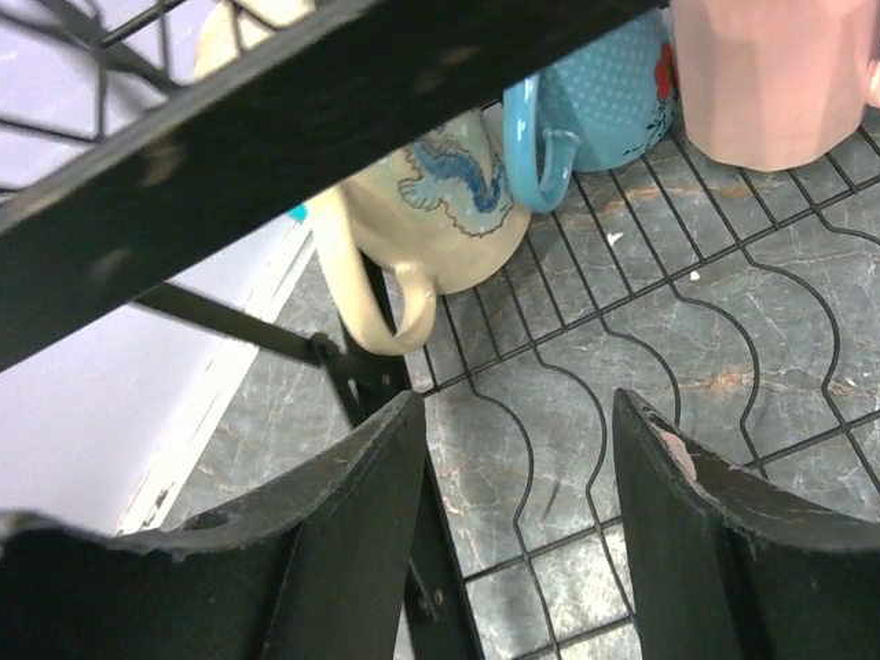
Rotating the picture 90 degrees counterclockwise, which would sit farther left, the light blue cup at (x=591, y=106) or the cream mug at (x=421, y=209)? the light blue cup
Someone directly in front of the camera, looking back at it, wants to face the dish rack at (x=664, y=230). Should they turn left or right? left
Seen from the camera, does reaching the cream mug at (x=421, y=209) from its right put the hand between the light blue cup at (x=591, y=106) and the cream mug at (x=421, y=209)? yes
